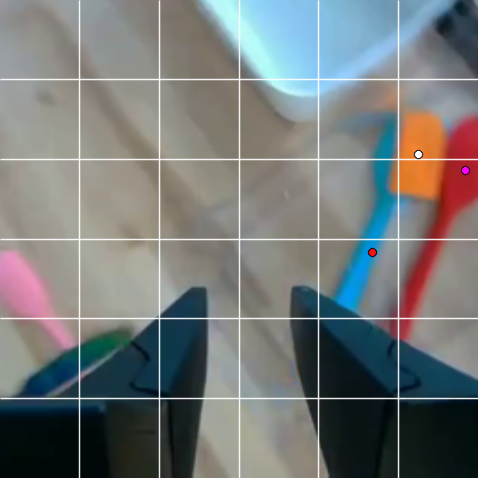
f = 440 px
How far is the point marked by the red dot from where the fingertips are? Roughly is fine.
22 cm

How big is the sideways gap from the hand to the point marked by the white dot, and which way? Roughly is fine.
Right by 13 cm

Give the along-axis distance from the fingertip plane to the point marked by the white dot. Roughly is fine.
21 cm

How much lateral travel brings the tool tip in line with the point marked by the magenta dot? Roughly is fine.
Right by 16 cm

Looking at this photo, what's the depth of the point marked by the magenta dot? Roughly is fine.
30 cm

